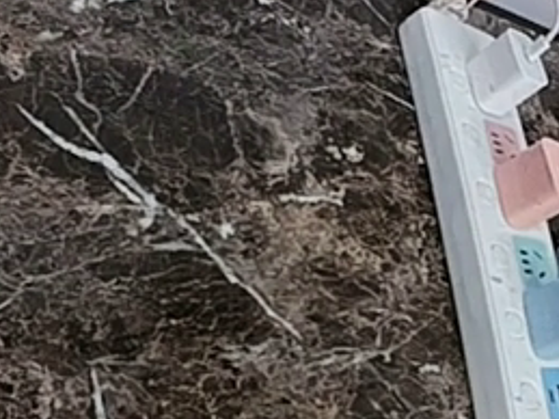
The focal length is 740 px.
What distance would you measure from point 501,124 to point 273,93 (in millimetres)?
168

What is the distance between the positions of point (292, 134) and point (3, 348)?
202mm

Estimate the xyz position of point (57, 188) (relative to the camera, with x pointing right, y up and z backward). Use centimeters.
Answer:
(-9.8, 1.0, -31.7)

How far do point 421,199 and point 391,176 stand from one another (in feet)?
0.083

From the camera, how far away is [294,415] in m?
0.333

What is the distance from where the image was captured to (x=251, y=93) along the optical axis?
1.334 feet

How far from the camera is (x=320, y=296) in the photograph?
0.371 meters

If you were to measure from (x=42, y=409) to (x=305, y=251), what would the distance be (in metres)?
0.162

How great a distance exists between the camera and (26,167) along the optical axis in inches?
12.28

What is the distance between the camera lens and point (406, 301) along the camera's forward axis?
1.330ft

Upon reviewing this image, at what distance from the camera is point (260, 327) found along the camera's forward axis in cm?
34.4

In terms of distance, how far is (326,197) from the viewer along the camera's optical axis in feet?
1.325

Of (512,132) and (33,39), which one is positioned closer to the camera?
(33,39)

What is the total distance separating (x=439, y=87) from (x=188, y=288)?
0.226 m

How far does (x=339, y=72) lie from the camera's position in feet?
1.502

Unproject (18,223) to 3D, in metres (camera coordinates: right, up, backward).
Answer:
(-0.110, -0.004, -0.299)

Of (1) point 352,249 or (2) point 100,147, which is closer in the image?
(2) point 100,147

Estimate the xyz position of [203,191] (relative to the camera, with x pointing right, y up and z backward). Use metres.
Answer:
(-0.037, 0.009, -0.360)

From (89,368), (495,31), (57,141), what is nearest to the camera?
(89,368)

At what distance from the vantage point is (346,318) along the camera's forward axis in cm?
37.6

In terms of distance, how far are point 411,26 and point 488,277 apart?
7.59 inches

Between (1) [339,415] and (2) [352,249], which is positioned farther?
(2) [352,249]

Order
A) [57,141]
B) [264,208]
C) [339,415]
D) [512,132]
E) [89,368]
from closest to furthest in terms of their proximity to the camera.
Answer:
[89,368], [57,141], [339,415], [264,208], [512,132]
